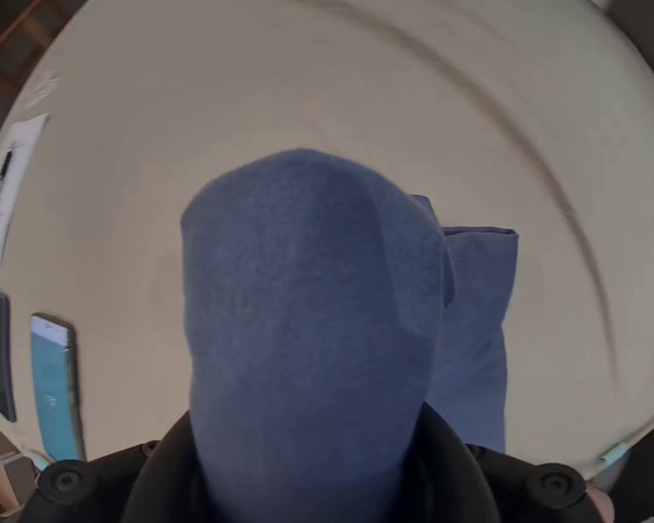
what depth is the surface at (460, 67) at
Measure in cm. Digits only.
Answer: 21
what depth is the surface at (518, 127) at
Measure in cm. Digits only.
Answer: 20
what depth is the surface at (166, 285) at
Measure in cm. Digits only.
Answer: 17
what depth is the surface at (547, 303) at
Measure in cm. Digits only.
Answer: 18
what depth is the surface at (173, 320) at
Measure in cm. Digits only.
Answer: 17
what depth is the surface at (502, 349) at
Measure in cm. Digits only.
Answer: 17
